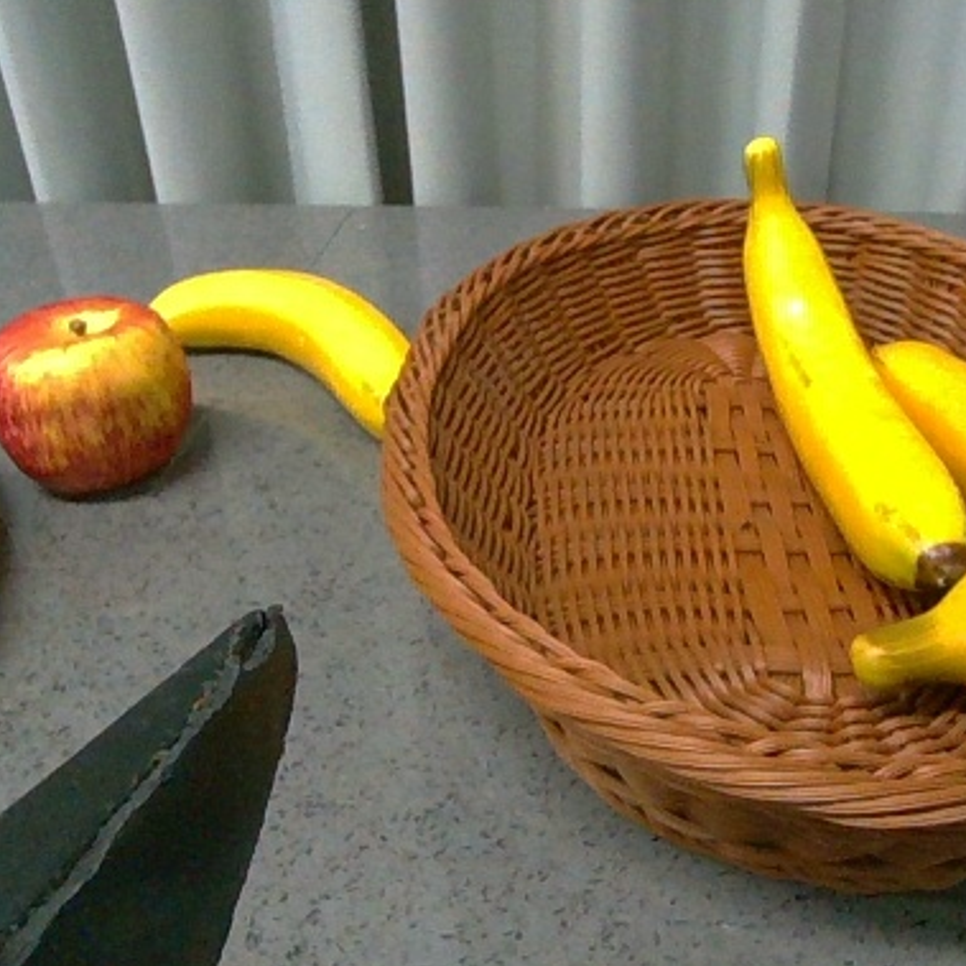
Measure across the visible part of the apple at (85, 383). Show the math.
True span ≈ 7.5 cm
Edge pixels: (64, 299), (112, 491)
Span in the image = √((112 - 64)² + (491 - 299)²) = 198 px
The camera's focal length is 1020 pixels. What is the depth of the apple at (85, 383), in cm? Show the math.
Depth = focal length · true span / span in the image = 1020 · 7.5 / 198 = 38.6 cm
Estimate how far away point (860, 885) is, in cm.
23.3
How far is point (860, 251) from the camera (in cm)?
44.6
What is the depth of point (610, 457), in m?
0.380
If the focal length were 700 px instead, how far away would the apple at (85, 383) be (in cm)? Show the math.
Depth = focal length · true span / span in the image = 700 · 7.5 / 198 = 26.5 cm
